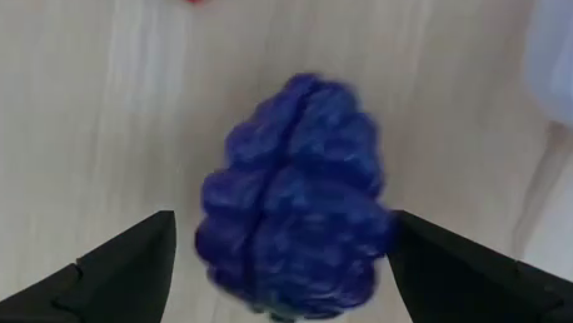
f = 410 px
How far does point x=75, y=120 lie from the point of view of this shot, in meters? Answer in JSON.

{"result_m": 0.118}

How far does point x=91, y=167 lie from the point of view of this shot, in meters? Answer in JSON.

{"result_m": 0.122}

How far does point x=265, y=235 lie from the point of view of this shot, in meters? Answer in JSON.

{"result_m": 0.090}

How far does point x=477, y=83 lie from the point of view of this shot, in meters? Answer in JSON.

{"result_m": 0.130}

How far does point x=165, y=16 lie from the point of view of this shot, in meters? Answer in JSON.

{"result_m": 0.115}

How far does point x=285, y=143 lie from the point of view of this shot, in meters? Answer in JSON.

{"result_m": 0.099}

